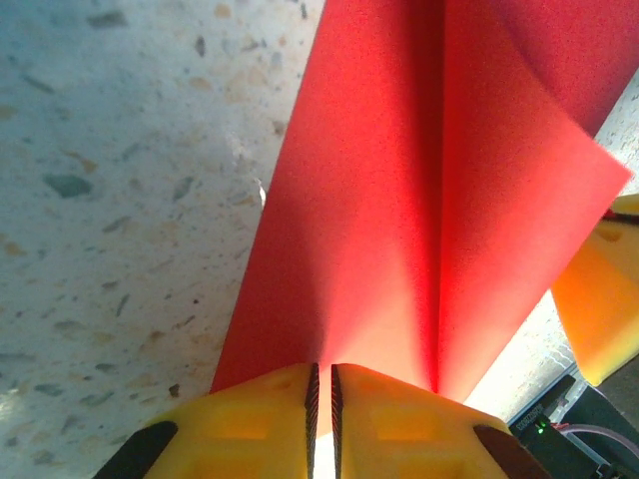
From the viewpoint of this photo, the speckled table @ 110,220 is 0.047 metres away.
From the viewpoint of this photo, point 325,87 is 0.056 metres away.
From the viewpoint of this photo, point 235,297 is 0.066 metres away.
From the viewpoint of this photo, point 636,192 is 0.196 metres away.
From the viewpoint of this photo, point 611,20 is 0.093 metres away.
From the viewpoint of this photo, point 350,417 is 0.064 metres away.
